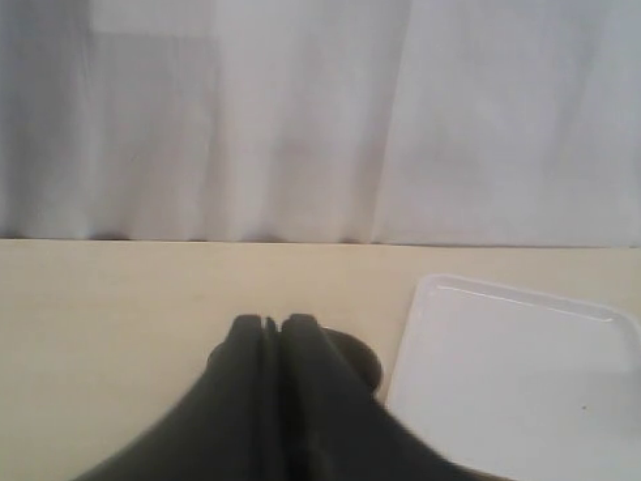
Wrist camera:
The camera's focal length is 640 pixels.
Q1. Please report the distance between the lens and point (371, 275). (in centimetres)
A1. 58.0cm

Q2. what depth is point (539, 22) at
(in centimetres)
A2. 54.1cm

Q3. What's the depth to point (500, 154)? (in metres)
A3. 0.600m

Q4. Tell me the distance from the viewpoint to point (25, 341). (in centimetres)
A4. 45.3cm

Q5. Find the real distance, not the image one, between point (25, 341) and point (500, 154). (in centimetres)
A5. 43.1cm

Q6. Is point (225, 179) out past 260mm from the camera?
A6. yes

